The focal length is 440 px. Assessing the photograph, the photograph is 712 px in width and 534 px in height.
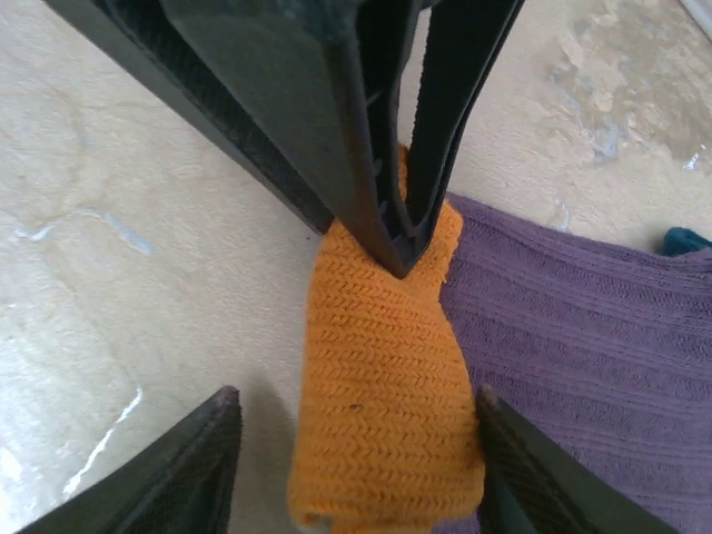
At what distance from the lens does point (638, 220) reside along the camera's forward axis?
15.9cm

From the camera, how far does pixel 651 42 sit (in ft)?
0.624

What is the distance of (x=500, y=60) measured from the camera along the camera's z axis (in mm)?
160

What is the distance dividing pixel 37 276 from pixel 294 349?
0.061 metres

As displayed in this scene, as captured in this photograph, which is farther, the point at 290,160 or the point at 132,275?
the point at 132,275

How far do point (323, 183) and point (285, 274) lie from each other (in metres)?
0.055

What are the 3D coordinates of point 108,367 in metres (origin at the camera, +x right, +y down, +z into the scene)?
(-0.055, 0.023, 0.098)

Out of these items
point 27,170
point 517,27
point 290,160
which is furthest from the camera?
point 517,27

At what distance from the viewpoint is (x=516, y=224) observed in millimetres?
138

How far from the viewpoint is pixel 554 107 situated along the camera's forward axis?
0.162 meters

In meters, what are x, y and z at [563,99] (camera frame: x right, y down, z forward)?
(0.079, -0.062, 0.165)

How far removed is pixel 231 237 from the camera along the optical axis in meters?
0.114

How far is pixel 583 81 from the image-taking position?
0.560 ft

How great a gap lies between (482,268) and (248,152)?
0.084 metres

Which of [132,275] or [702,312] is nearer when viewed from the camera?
[132,275]

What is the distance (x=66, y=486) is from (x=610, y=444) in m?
0.139

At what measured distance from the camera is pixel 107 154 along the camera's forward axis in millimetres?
111

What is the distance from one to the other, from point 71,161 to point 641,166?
0.627 ft

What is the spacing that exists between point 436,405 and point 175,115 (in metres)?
0.100

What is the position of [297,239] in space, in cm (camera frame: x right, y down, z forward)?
(-1.5, -0.7, 11.9)

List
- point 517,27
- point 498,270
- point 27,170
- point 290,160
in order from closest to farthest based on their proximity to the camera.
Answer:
point 290,160 → point 27,170 → point 498,270 → point 517,27

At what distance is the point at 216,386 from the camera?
104mm

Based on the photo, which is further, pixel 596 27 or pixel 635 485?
pixel 596 27
